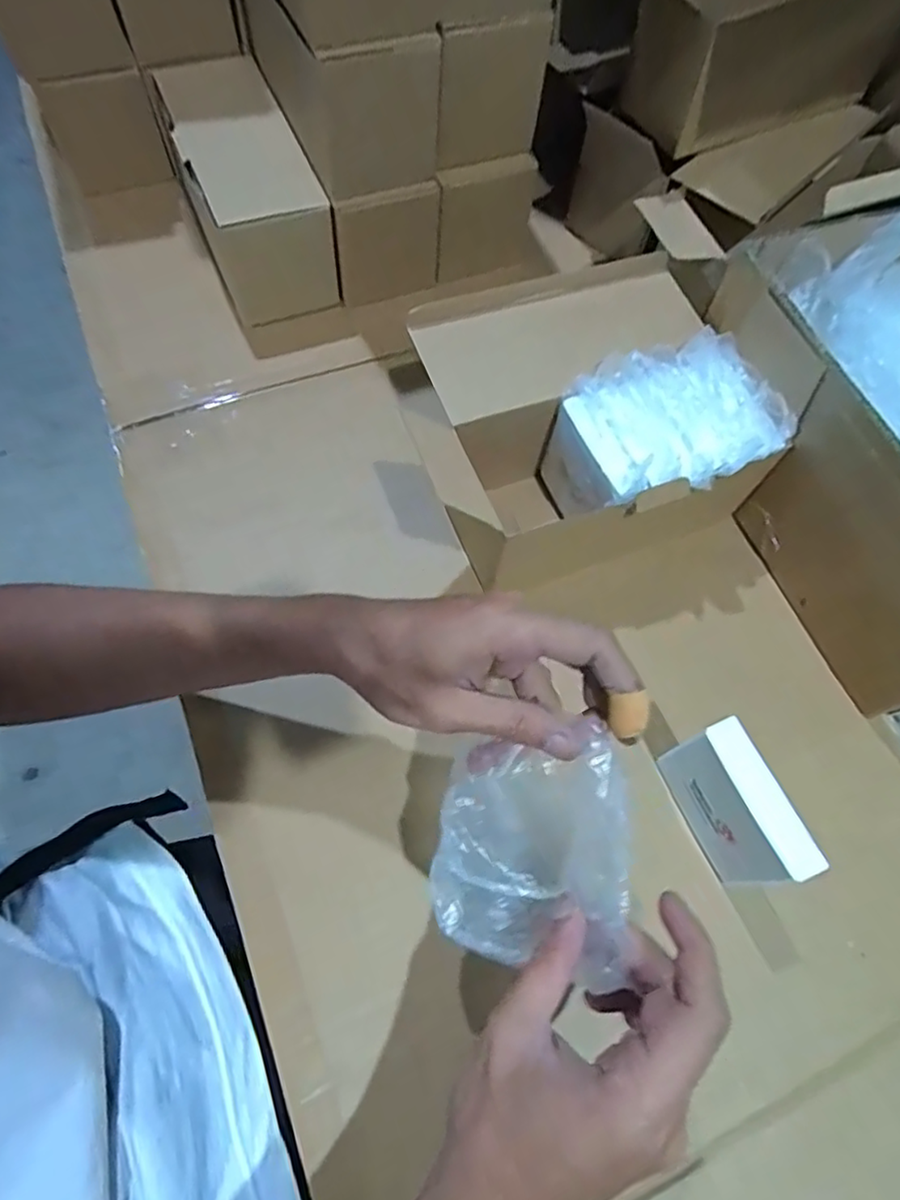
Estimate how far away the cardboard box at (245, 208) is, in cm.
57.7
